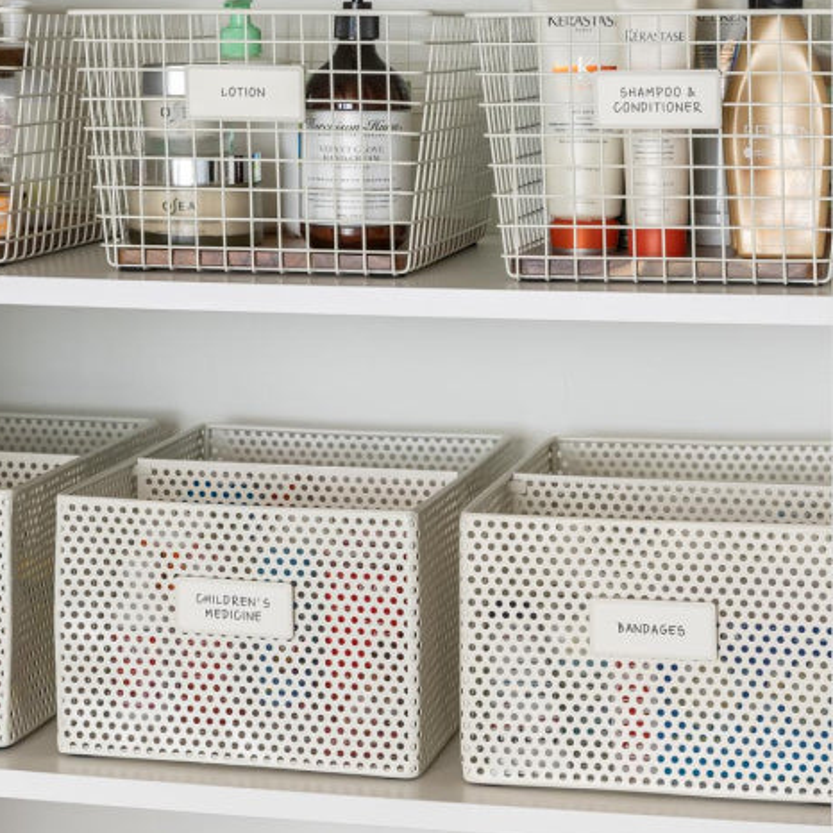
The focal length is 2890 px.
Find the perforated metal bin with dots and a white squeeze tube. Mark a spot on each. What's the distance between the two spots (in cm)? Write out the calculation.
Perforated metal bin with dots: at (267, 597), depth ≈ 189.8 cm
White squeeze tube: at (658, 147), depth ≈ 188.9 cm
Gap in the image plane ≈ 39.1 cm
Depth gap = 189.8 − 188.9 = 0.9 cm
Distance = √(gap in the image plane² + depth gap²) = √(39.1² + 0.9²) = 39.1 cm
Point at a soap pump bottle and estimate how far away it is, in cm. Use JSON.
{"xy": [356, 136], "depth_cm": 192.8}
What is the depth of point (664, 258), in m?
1.874
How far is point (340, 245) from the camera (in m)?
1.951
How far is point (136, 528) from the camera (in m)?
1.924
